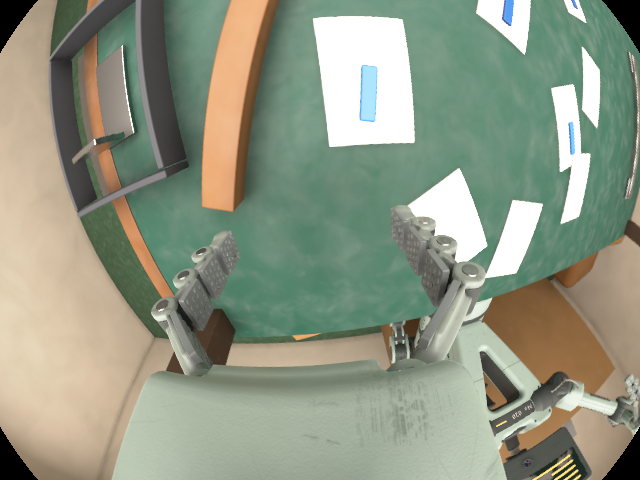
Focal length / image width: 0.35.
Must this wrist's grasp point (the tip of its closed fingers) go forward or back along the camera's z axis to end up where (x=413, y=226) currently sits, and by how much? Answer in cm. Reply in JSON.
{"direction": "back", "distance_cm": 3.4}

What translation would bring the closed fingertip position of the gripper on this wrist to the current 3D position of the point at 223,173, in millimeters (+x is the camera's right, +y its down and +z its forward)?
(-82, -57, 36)

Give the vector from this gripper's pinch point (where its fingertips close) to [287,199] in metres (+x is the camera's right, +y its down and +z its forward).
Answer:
(-0.029, -0.040, 0.088)

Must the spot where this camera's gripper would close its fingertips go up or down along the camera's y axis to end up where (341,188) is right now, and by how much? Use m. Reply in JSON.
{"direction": "up", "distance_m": 0.051}

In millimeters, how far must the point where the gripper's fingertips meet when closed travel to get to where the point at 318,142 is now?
110

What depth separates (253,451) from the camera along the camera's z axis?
2.6 centimetres

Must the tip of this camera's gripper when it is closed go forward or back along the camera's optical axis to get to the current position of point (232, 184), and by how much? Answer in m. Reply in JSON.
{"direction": "forward", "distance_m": 0.042}

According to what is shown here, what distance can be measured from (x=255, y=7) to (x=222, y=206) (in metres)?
0.19

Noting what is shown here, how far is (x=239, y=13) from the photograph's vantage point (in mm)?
110

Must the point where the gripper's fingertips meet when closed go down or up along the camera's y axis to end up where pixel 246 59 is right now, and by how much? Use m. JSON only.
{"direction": "up", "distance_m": 0.145}

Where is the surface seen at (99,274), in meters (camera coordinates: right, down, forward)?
(-1.847, 0.289, 1.202)

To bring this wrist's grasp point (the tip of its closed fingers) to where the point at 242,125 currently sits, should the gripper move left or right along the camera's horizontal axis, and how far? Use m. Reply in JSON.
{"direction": "left", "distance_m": 0.061}

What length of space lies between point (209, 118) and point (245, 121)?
0.109 feet

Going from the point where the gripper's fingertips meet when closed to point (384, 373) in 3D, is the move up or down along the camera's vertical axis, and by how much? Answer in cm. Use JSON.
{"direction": "down", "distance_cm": 3.2}

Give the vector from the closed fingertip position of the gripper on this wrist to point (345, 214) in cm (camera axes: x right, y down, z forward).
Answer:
(3.5, -2.5, 9.8)

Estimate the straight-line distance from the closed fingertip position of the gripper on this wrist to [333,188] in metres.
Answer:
0.10

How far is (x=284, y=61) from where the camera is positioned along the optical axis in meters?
0.16

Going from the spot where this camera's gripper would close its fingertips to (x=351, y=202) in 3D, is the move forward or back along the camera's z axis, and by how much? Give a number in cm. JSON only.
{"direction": "forward", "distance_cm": 9.1}

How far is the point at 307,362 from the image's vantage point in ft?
4.75
